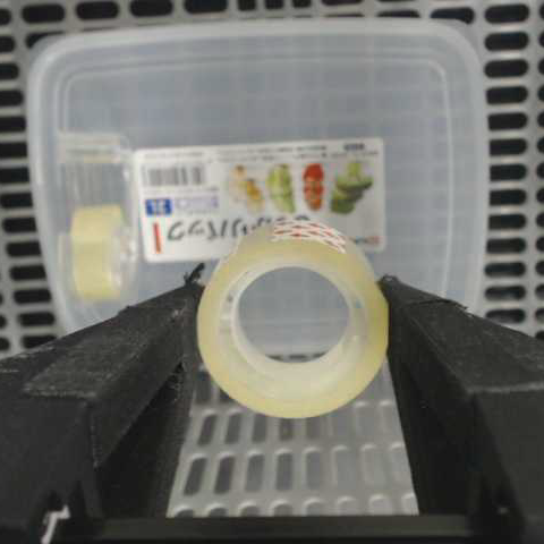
- Longest side of the tape at (x=96, y=227) — how long? Give it in meters.
= 0.040
- how wide the tape at (x=96, y=227) is? Give it in meters.
= 0.020
